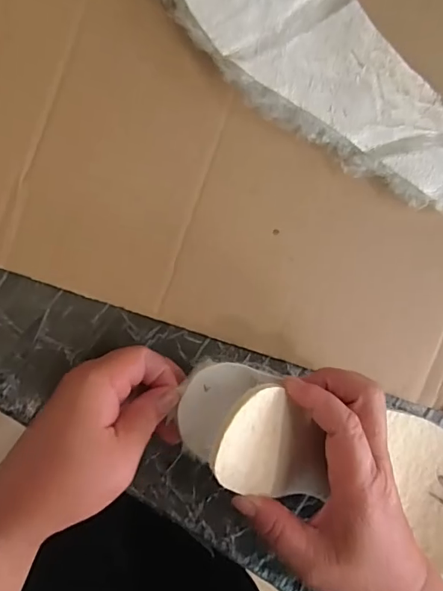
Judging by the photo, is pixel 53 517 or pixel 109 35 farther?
pixel 109 35

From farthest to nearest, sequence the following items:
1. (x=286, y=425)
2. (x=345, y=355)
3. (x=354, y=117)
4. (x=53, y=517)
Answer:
1. (x=345, y=355)
2. (x=354, y=117)
3. (x=286, y=425)
4. (x=53, y=517)

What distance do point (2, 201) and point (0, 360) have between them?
0.108m

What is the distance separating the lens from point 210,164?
31.3 centimetres

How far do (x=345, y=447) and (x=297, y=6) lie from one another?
0.276m

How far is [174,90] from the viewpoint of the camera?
0.302m

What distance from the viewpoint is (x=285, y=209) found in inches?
12.73

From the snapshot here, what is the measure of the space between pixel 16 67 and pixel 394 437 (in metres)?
0.366

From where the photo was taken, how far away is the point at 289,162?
316mm

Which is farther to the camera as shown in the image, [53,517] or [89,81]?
[89,81]

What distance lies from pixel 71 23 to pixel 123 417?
0.252 m

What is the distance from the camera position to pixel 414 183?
1.039 ft

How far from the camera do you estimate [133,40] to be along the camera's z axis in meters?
0.295

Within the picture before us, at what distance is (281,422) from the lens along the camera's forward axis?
0.276m

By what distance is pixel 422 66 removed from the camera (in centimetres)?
33.7

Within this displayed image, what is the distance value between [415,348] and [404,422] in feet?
0.182

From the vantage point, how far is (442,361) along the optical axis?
1.176 feet

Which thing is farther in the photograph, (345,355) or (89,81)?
(345,355)

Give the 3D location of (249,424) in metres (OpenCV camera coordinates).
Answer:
(0.015, 0.071, 0.258)

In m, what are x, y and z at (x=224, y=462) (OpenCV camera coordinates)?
(0.001, 0.091, 0.255)

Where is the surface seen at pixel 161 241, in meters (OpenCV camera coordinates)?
(-0.043, -0.038, 0.316)

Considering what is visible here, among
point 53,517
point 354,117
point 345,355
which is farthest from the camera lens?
point 345,355

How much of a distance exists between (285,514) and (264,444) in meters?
0.042
